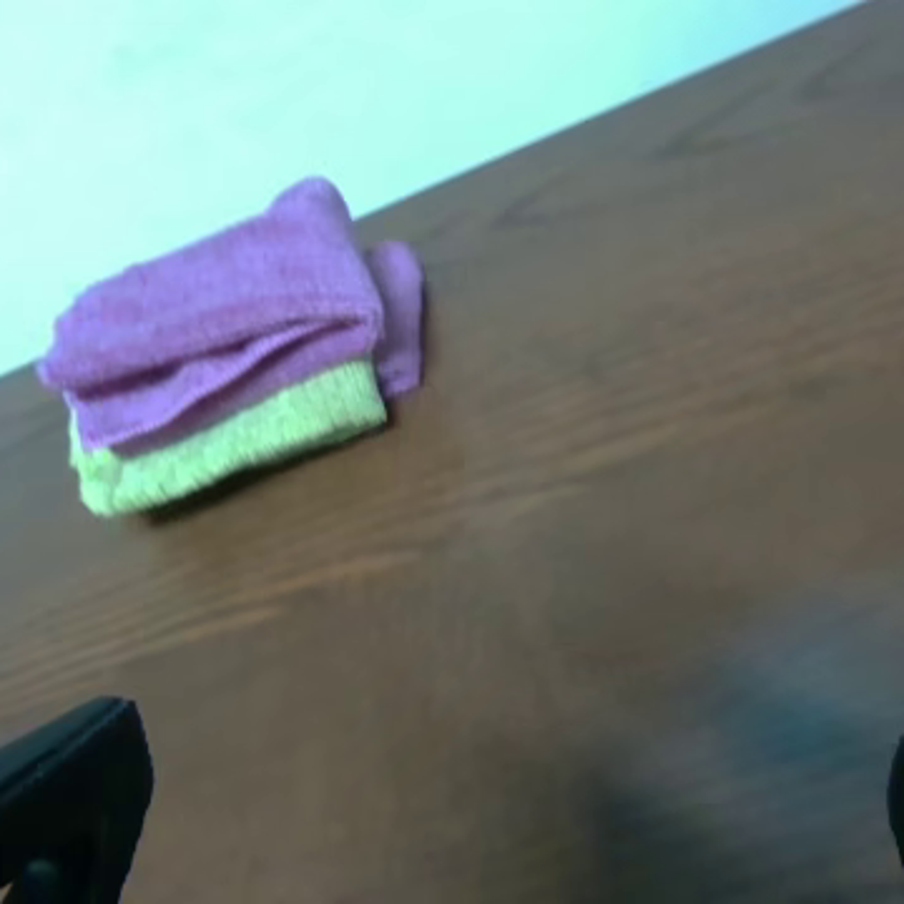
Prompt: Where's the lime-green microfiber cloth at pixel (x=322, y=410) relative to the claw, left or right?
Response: left

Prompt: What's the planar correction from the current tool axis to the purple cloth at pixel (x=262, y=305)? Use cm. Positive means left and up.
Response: [+10.9, -2.7]

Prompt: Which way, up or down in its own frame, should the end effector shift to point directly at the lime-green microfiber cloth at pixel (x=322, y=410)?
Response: down

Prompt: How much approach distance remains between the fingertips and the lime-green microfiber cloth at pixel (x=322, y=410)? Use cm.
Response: 27.6

